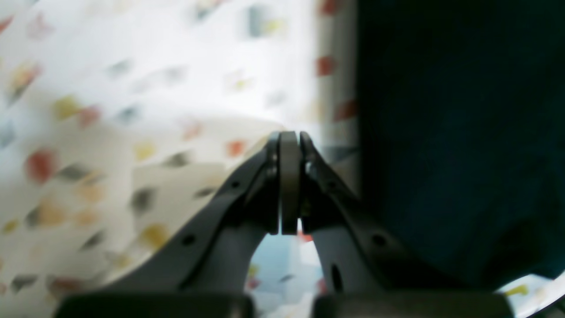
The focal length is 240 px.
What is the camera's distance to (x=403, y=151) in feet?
0.405

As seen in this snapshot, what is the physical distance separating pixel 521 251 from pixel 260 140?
17.5 cm

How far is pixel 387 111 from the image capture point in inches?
4.74

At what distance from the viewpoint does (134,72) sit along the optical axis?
0.105 metres

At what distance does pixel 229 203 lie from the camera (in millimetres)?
79

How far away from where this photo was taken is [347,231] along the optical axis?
7.0cm

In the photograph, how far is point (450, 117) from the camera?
12.1cm

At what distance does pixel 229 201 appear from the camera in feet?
0.264

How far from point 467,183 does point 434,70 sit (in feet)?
0.208

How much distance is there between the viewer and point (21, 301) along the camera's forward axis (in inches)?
4.74

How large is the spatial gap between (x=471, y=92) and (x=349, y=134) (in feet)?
0.208

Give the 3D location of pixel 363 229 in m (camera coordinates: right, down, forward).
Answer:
(0.022, 0.019, 0.068)

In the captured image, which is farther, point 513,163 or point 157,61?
point 513,163

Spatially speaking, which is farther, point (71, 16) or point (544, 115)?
point (544, 115)

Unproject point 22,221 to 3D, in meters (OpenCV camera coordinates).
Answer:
(-0.127, 0.029, 0.112)

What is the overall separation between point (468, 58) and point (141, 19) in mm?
152

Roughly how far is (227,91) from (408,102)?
89 millimetres

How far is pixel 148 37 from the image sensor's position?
10.3 centimetres

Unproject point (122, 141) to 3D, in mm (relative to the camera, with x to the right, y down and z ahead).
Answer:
(-76, -9, 111)

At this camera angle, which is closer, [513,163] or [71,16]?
[71,16]

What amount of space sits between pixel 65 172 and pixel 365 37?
0.505 feet
